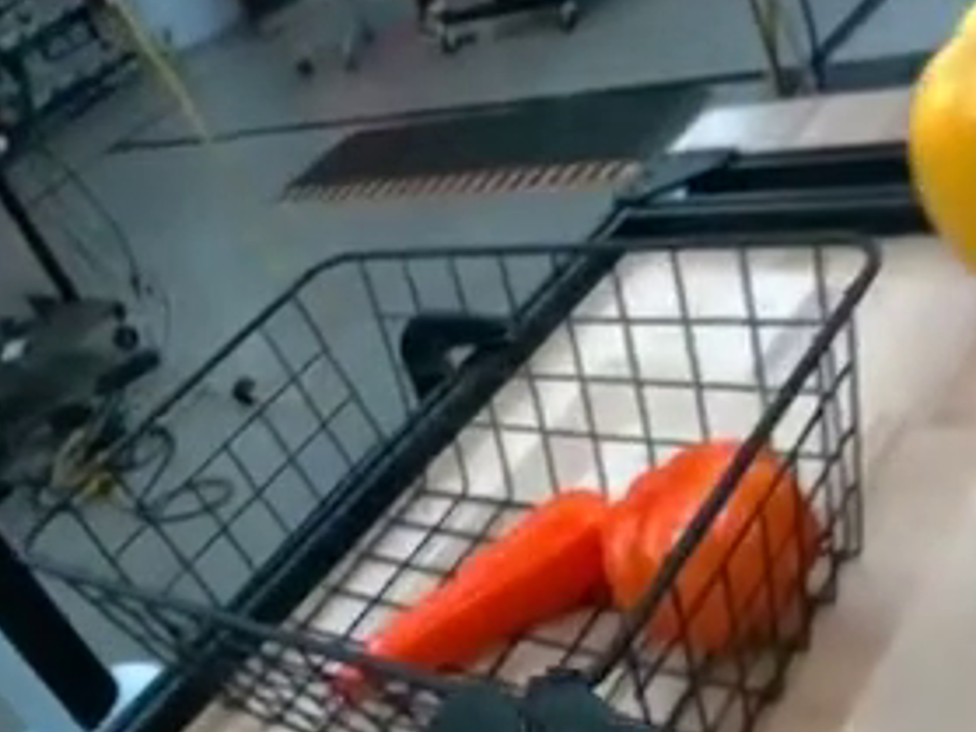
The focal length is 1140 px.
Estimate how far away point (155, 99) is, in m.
5.500
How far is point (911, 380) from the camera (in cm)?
51.2
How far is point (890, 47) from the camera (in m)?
2.864
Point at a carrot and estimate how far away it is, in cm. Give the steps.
Location: (533, 572)
Edges: (472, 555), (527, 628)
Size in pixels = sqrt((527 - 472)**2 + (628 - 555)**2) = 91 px
Real size ~ 3.8 cm
Distance = focal length * real size / size in pixels = 1140 * 3.8 / 91 = 47.6 cm
